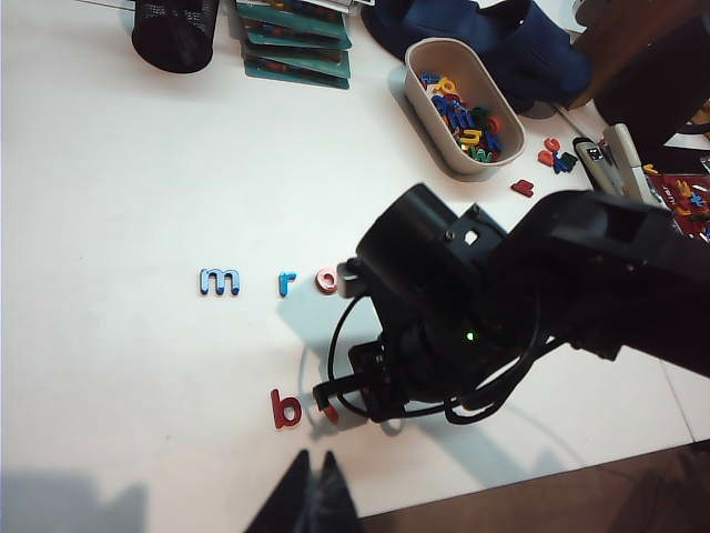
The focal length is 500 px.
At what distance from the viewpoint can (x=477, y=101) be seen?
0.676m

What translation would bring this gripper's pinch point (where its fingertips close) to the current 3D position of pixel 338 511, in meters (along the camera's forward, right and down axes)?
(-0.016, 0.005, 0.000)

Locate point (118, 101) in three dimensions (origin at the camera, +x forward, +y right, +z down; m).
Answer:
(0.506, -0.246, -0.166)

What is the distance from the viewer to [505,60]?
26.39 inches

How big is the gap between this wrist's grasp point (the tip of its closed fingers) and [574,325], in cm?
17.6

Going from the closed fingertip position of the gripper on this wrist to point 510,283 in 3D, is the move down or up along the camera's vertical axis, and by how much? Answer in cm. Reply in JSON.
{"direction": "up", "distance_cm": 3.0}

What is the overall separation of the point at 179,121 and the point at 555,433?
502 mm

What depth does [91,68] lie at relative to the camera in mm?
511

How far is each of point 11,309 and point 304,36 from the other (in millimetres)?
427

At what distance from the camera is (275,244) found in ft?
1.636

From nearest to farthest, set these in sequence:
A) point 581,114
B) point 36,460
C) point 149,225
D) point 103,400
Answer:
1. point 36,460
2. point 103,400
3. point 149,225
4. point 581,114

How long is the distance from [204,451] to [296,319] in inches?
5.38

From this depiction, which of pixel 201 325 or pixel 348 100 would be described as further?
pixel 348 100

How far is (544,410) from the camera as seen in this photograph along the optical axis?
527 mm

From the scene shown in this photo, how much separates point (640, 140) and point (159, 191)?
0.747 metres

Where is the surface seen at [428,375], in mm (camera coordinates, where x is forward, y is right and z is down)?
(340, 43, 73)

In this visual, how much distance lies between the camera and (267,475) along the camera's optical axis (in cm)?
40.2

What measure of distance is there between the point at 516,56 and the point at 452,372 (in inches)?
20.02

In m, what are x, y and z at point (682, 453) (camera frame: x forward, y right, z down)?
(1.499, 0.945, 0.551)

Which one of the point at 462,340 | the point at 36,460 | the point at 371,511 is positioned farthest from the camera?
the point at 371,511

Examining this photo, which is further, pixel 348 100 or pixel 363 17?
pixel 363 17

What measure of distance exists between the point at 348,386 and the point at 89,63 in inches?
16.68

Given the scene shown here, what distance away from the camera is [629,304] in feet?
0.706

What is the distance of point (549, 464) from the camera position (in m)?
0.499

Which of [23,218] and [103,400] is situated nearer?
[103,400]

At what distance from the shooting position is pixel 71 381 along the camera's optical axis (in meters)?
0.381

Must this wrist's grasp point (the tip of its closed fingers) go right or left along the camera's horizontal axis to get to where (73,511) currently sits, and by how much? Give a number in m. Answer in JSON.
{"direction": "left", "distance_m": 0.190}
